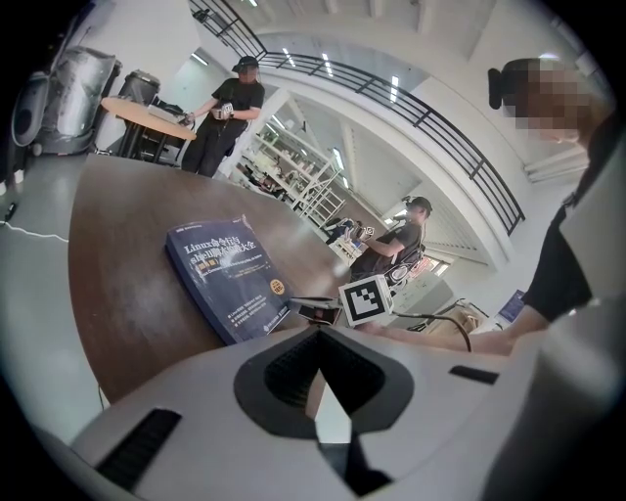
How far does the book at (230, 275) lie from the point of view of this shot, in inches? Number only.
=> 9.5
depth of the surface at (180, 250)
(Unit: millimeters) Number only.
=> 196
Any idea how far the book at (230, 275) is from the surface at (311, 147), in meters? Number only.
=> 2.736
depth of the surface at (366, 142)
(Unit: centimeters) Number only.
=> 268.4
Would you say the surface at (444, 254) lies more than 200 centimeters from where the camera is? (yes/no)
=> Yes.
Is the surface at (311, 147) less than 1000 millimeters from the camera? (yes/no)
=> No.
